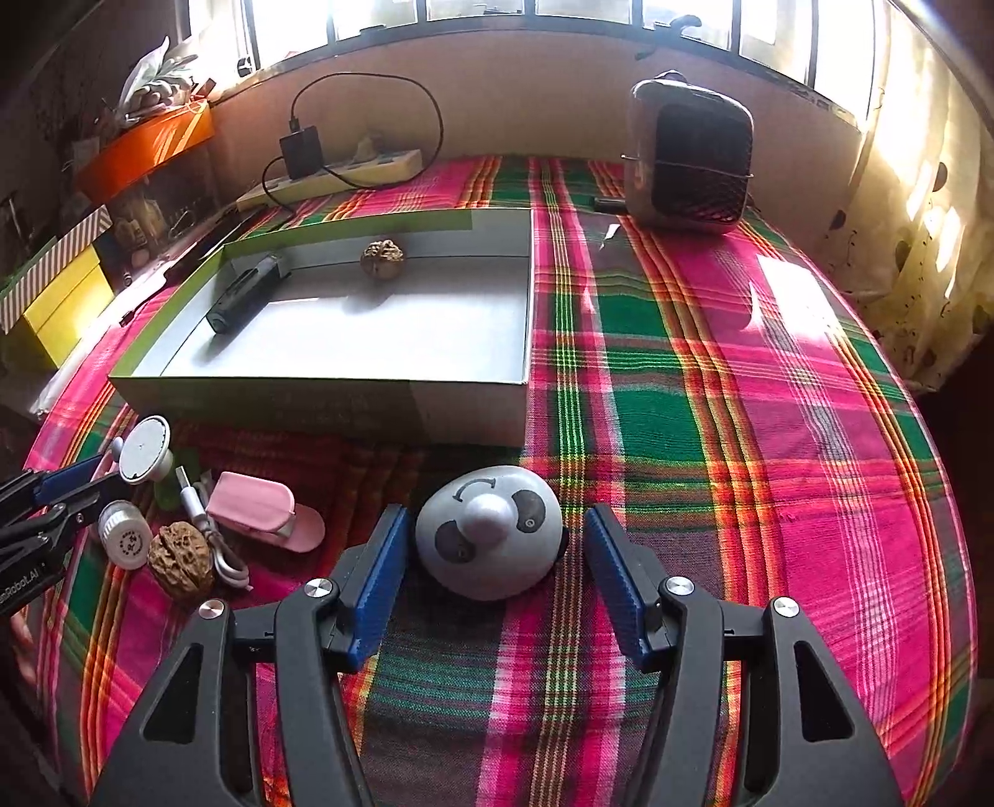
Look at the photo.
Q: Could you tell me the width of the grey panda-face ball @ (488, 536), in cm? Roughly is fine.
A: approx. 4 centimetres
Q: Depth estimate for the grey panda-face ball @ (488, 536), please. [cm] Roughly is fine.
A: approx. 10 centimetres
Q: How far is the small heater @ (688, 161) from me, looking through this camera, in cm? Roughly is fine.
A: approx. 22 centimetres
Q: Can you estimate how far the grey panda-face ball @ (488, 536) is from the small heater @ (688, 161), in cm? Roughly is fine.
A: approx. 30 centimetres
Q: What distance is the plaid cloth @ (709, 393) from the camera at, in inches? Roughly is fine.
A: approx. 6 inches
